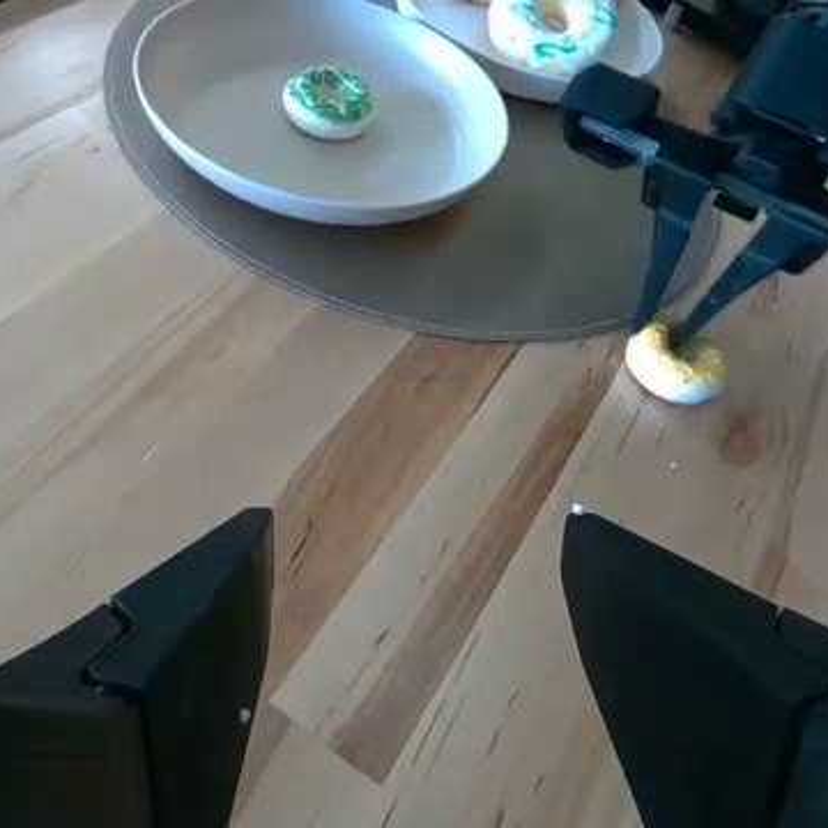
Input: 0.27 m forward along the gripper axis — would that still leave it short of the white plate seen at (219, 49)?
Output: yep
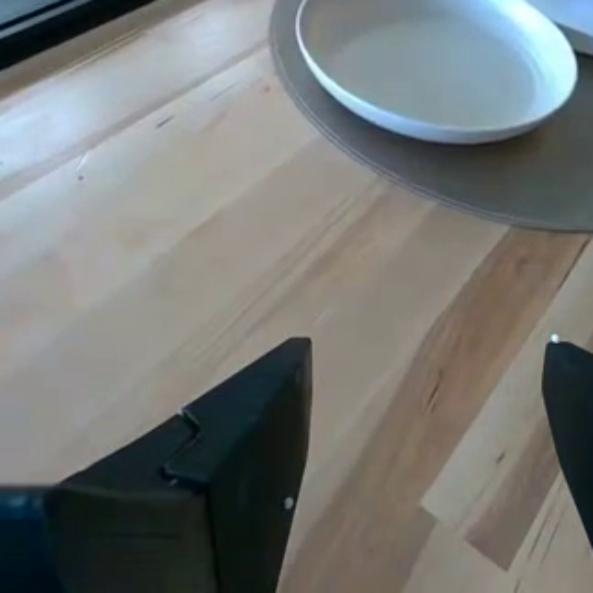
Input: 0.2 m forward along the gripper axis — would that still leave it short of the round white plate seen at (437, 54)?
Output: yep
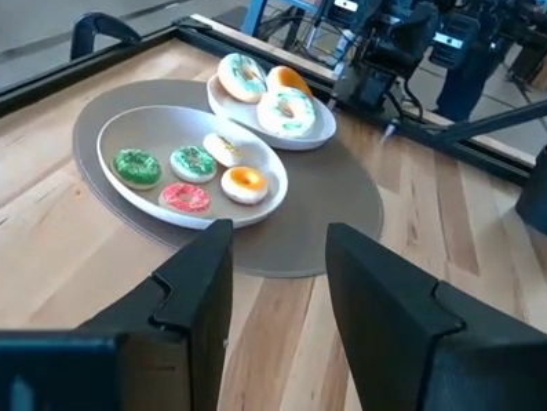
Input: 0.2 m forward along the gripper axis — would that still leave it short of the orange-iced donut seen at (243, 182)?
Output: yep
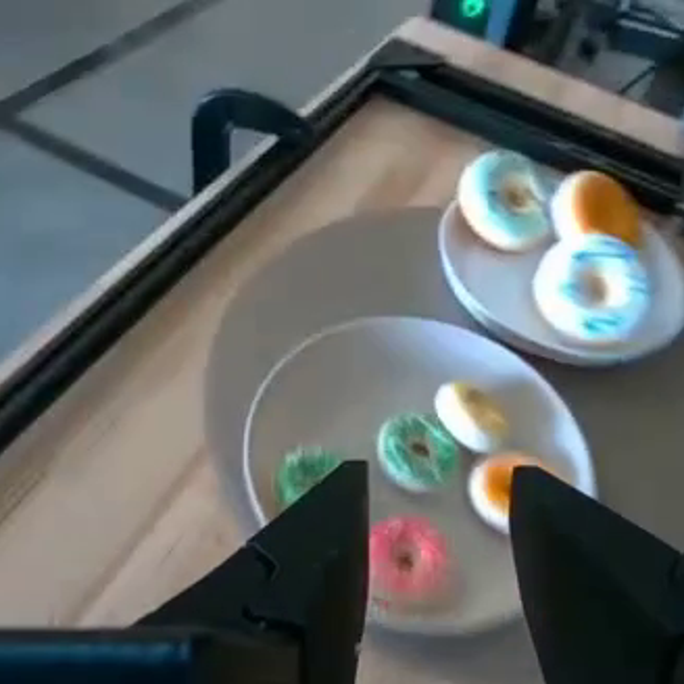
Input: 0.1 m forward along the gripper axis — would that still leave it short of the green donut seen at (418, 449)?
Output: yep
